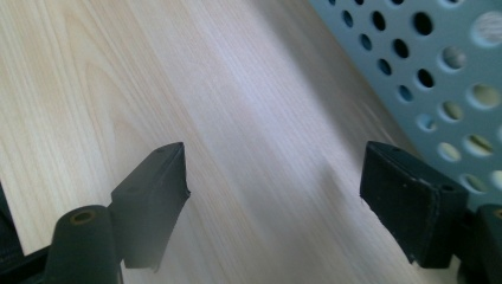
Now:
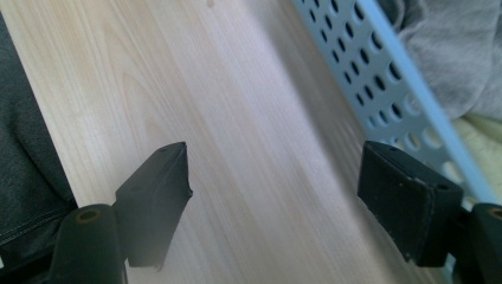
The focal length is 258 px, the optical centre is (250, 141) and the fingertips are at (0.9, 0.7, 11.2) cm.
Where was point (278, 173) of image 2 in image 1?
[284, 170]
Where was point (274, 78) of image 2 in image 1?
[272, 58]
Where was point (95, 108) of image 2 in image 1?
[49, 106]
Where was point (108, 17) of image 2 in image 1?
[70, 1]
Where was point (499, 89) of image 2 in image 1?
out of view
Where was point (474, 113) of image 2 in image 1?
out of view
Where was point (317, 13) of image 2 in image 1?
out of view
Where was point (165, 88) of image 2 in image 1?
[138, 77]
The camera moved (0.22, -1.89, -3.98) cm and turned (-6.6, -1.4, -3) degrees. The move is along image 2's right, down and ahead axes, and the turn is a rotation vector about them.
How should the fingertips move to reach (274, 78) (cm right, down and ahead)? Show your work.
Same point in image 1: (272, 58)
Lens distortion: small
Corrected for the turn = (272, 58) rotated by (6.6, 1.4, 3) degrees = (285, 25)
Parallax in y = 25 - 78 = -53 px
Pixels from centre = 25 - 141 = -116 px
Depth = (focal length · move down - pixels from centre · move ahead) / parallax = (258 · (-1.89) - (-116) · (-3.98)) / (-53) = (-487.62 - 461.68) / (-53) = -949.3 / (-53) = 17.9 cm
Right of the camera = (x - centre x) · depth / focal length = (274 - 250) · 17.9 / 258 = 1.7 cm
Down from the camera = (y - centre y) · depth / focal length = (78 - 141) · 17.9 / 258 = -4.4 cm
Offset = (right, down, depth) - fingertips = (1.7, -4.4, 17.9) - (0.9, 0.7, 11.2) = (0.8, -5.1, 6.7) cm
Between the fingers? no
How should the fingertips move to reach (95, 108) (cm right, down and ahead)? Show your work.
Same point in image 1: (49, 106)
Lens distortion: small
Corrected for the turn = (49, 106) rotated by (6.6, 1.4, 3) degrees = (57, 66)
Parallax in y = 66 - 108 = -42 px
Pixels from centre = 66 - 141 = -75 px
Depth = (focal length · move down - pixels from centre · move ahead) / parallax = (258 · (-1.89) - (-75) · (-3.98)) / (-42) = (-487.62 - 298.5) / (-42) = -786.12 / (-42) = 18.7 cm
Right of the camera = (x - centre x) · depth / focal length = (95 - 250) · 18.7 / 258 = -11.2 cm
Down from the camera = (y - centre y) · depth / focal length = (108 - 141) · 18.7 / 258 = -2.4 cm
Offset = (right, down, depth) - fingertips = (-11.2, -2.4, 18.7) - (0.9, 0.7, 11.2) = (-12.1, -3.1, 7.5) cm
Between the fingers? no
